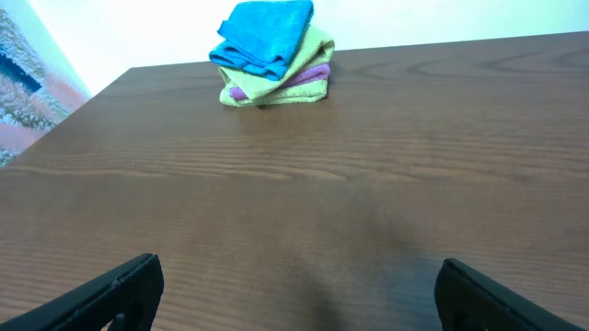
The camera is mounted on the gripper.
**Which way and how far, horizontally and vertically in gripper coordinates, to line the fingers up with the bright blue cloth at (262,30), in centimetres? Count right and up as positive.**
[-5.0, 5.8]

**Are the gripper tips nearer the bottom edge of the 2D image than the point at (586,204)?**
yes

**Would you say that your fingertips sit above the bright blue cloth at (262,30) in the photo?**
no

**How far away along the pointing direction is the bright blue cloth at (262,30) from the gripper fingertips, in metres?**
0.401

